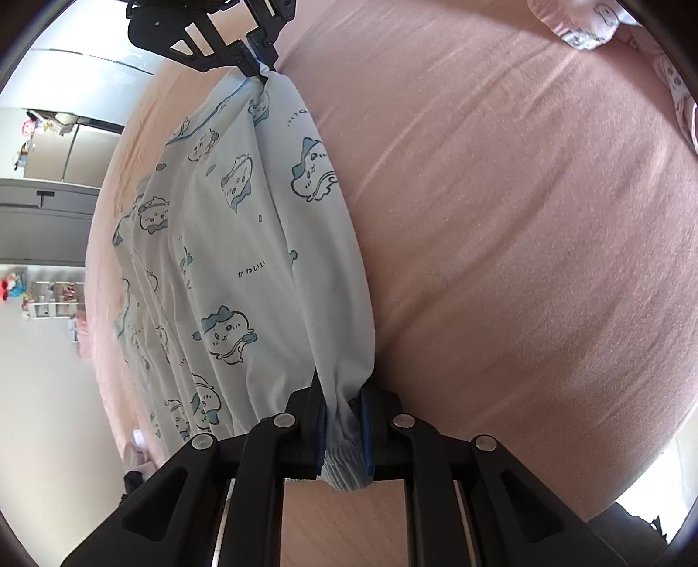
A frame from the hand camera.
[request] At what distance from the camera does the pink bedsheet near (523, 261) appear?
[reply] 0.07 m
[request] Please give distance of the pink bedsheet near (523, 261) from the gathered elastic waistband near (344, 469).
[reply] 0.10 m
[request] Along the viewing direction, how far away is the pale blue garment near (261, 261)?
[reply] 0.13 m
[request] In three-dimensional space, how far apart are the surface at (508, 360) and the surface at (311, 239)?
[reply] 0.09 m
